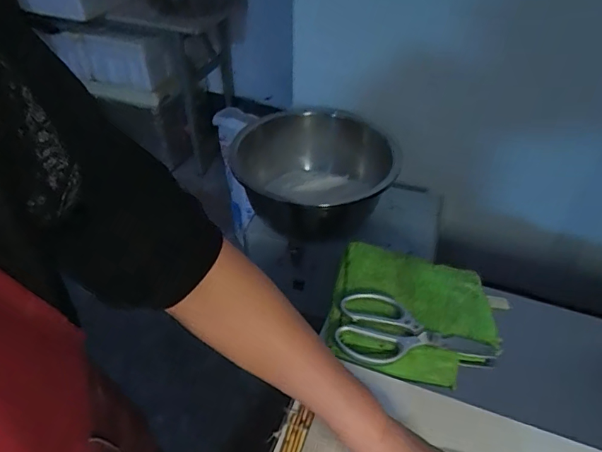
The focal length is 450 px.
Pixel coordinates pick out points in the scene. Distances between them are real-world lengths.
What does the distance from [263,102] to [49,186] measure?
216.1cm

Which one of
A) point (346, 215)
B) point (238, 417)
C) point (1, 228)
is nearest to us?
point (1, 228)

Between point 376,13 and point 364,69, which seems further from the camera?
point 364,69

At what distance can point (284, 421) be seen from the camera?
0.502 meters

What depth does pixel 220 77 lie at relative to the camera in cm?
236.7

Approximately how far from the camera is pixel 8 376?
0.727ft

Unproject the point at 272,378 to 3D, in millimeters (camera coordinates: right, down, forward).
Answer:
(-24, 129, 379)

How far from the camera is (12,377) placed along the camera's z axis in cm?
22.4

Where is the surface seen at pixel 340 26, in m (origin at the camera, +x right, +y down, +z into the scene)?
(0.090, -0.459, 1.029)

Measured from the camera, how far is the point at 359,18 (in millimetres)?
911

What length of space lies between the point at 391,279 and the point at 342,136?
0.642 meters

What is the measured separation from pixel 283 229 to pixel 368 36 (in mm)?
469

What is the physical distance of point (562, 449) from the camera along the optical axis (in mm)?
479

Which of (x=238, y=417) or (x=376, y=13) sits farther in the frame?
(x=238, y=417)

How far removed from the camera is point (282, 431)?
19.52 inches

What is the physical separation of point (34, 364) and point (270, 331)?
0.165m

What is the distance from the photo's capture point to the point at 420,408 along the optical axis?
0.507 m

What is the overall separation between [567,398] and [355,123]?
2.562 feet

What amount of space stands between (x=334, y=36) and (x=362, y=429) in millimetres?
964

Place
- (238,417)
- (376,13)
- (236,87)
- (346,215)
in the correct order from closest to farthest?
1. (376,13)
2. (346,215)
3. (238,417)
4. (236,87)

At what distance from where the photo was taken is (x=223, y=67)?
7.526 ft

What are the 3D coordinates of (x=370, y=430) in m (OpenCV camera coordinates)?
(0.058, 0.169, 0.370)

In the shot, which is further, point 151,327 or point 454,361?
point 151,327
